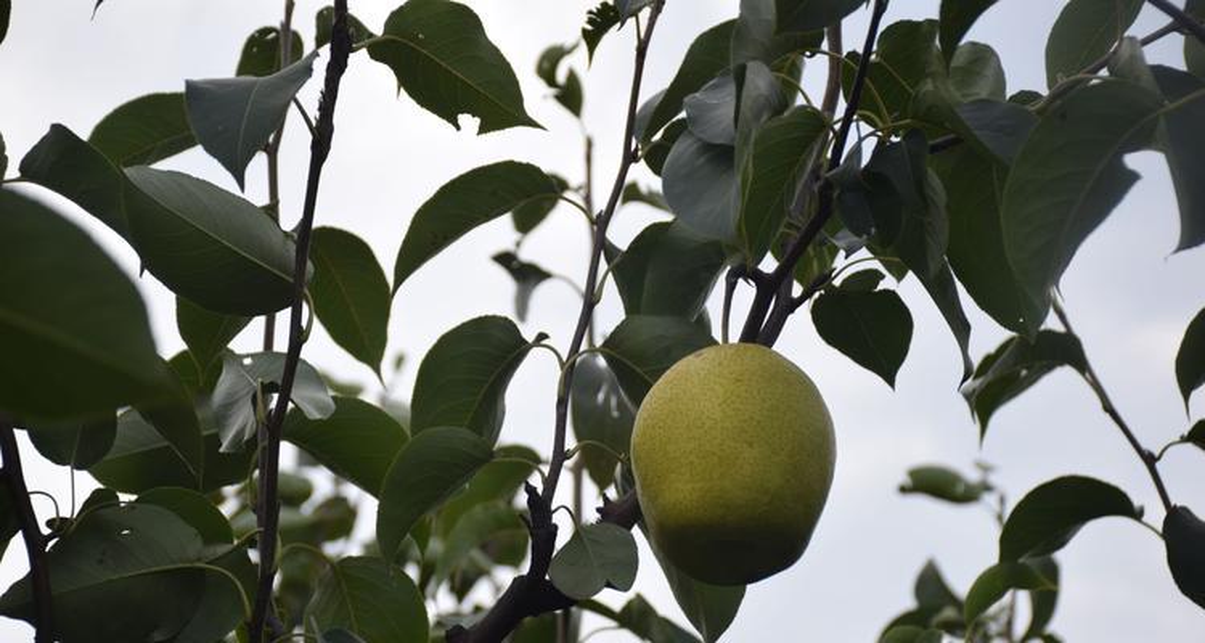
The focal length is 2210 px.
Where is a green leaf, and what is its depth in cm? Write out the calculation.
Pixel: (1070, 184)
Opposite edges: (1025, 331), (1119, 81)
Apparent size = √((1119 − 1025)² + (331 − 81)²) = 267 px
Physical size ≈ 8.2 cm
Depth = focal length × physical size ÷ apparent size = 2210 × 8.2 ÷ 267 = 67.9 cm
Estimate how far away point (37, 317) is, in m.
0.46
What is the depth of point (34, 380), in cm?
45.6
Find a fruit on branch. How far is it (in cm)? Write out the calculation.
Pixel: (731, 463)
Opposite edges: (725, 582), (741, 344)
Apparent size = √((741 − 725)² + (582 − 344)²) = 239 px
Physical size ≈ 7.8 cm
Depth = focal length × physical size ÷ apparent size = 2210 × 7.8 ÷ 239 = 72.1 cm
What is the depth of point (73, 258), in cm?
46.2
